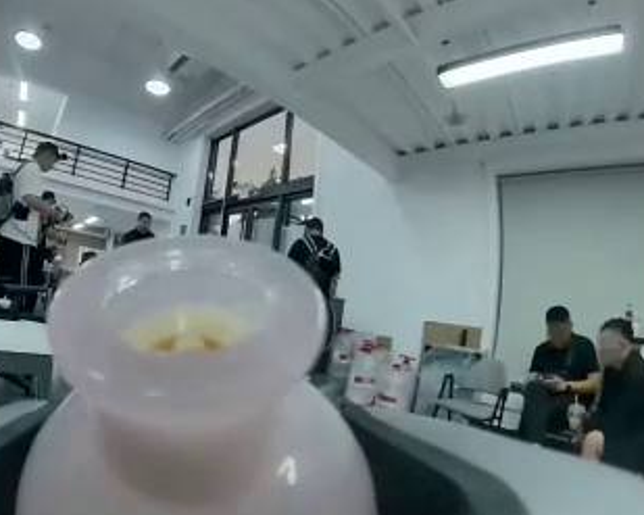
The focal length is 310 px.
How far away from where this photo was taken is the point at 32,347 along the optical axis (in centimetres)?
75.4

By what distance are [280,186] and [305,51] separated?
3.39 metres

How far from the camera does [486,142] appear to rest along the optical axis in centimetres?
329.9

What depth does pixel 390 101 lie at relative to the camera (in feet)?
9.18

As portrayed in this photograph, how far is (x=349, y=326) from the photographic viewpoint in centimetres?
397.9

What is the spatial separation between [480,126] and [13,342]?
3881 millimetres

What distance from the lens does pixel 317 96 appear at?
103.24 inches

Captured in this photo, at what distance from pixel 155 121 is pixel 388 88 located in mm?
7006

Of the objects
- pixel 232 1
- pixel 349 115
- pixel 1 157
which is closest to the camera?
pixel 232 1

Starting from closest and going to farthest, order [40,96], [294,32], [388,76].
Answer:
[294,32]
[388,76]
[40,96]

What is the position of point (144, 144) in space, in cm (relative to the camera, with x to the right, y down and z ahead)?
(-444.2, -304.1, 701.7)

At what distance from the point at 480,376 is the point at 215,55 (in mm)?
3133

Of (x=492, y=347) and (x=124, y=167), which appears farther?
(x=124, y=167)

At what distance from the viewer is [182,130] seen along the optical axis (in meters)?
7.19

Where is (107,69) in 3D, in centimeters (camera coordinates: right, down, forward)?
(-440.4, -430.5, 519.6)

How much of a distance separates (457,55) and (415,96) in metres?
0.62

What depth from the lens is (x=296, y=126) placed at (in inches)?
217.13

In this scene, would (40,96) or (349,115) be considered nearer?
(349,115)

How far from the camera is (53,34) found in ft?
12.49

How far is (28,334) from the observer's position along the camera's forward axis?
0.84m

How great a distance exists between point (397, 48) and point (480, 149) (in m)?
1.85

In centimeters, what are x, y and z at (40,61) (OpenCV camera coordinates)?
(-570.0, -449.4, 430.1)
